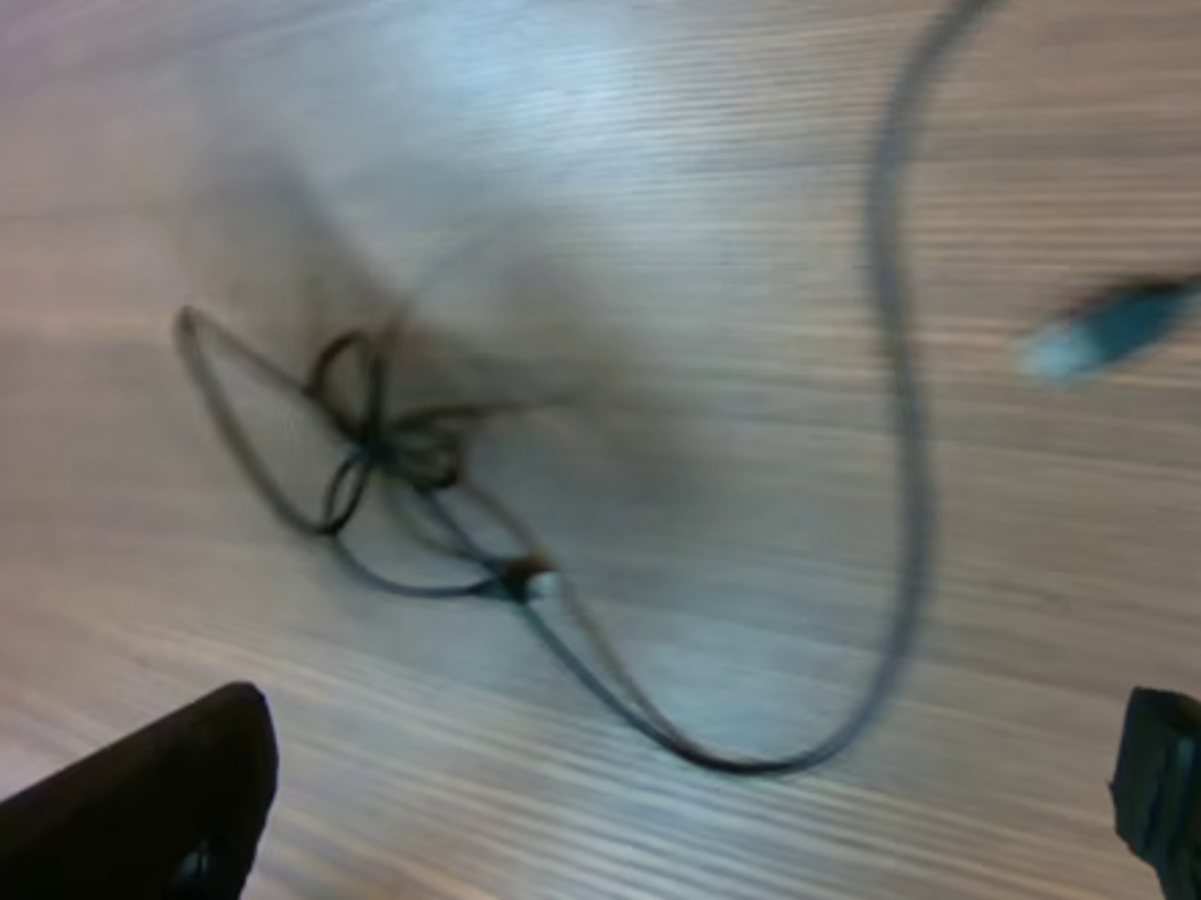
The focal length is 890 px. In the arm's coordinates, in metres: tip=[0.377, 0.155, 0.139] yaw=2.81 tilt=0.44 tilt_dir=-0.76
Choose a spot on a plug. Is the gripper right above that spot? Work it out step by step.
Plug: at (1131, 315)
Spot straight below the gripper: (939, 412)
Offset right in the picture: about 0.042 m
Offset up in the picture: about 0.028 m
Picture right, in the arm's axes = (cos(yaw), sin(yaw)) = (cos(2.81), sin(2.81)) = (-0.946, 0.326)
Picture up, in the arm's axes = (-sin(yaw), cos(yaw)) = (-0.326, -0.946)
Move = offset right * picture right + offset up * picture up = 0.042 * (-0.946, 0.326) + 0.028 * (-0.326, -0.946) = (-0.049, -0.013) m
New position = tip + move = (0.377, 0.155) + (-0.049, -0.013) = (0.328, 0.142) m
Length of the move = sqrt((-0.049)^2 + (-0.013)^2) = 0.051 m
Lined up (within 0.02 m)? 0.051 >= 0.02, so no
